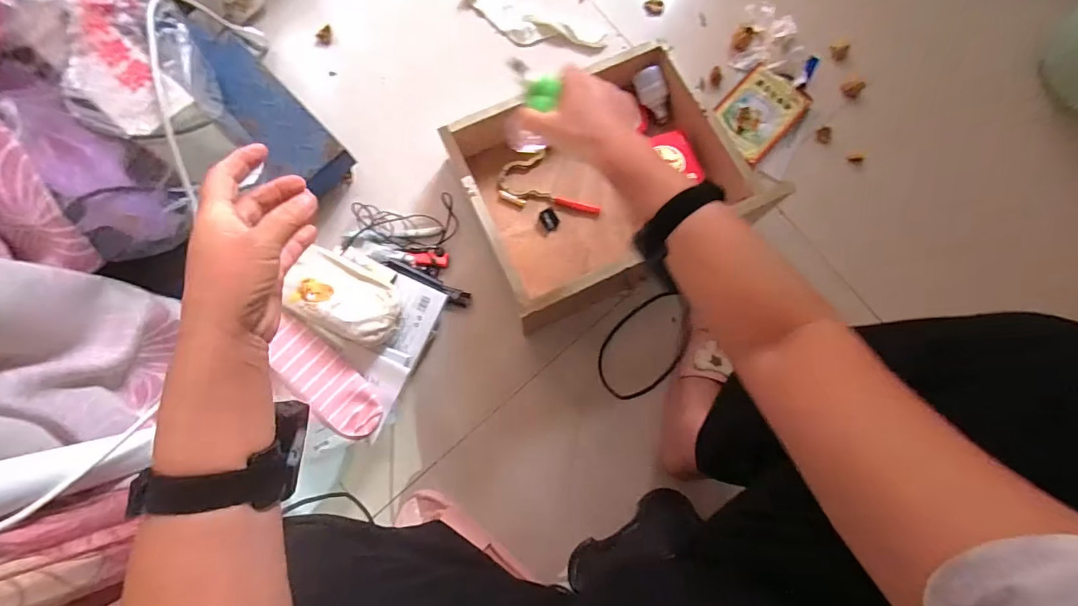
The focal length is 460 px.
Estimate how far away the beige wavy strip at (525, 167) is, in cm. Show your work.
Opposite edges: (546, 151), (502, 199)
Real size: about 10.2 cm
Apparent size = sqrt((546 - 502)^2 + (199 - 151)^2) = 65 px
Depth = focal length * real size / apparent size = 460 * 10.2 / 65 = 72.2 cm
